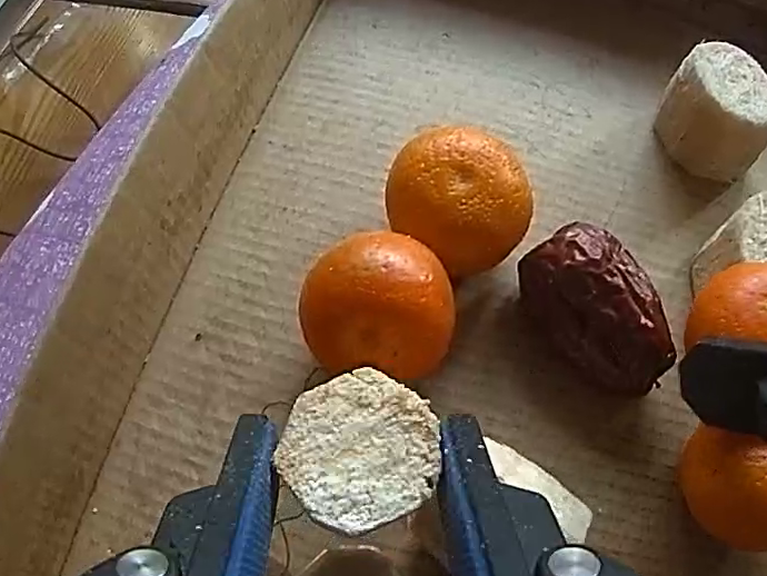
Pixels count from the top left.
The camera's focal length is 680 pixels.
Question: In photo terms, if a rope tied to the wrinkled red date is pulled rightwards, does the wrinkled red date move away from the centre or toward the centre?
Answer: Away from the centre

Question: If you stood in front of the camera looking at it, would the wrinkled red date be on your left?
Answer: Yes

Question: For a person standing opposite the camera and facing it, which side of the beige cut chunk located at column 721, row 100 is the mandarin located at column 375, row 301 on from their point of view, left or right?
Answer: Right

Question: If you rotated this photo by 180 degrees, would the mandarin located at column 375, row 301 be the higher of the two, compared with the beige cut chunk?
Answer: Yes

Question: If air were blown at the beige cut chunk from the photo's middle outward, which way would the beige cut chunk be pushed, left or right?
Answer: Right

